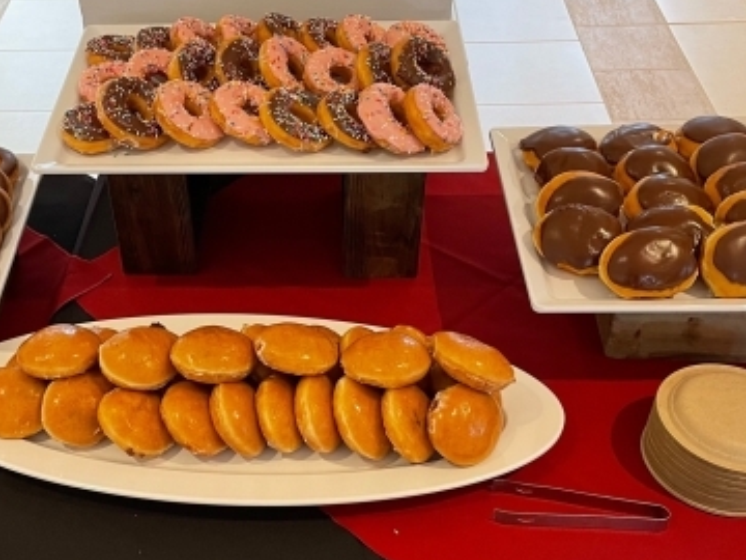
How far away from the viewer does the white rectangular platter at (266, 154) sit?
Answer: Around 149.0 centimetres.
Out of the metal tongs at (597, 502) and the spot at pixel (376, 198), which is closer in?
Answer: The metal tongs at (597, 502).
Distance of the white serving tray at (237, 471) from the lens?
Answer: Around 133.7 centimetres.
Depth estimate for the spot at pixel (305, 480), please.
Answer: Around 132.3 centimetres.
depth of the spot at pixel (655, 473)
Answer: Around 135.4 centimetres.
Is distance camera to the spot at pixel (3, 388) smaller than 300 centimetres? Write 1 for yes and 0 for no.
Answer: 1
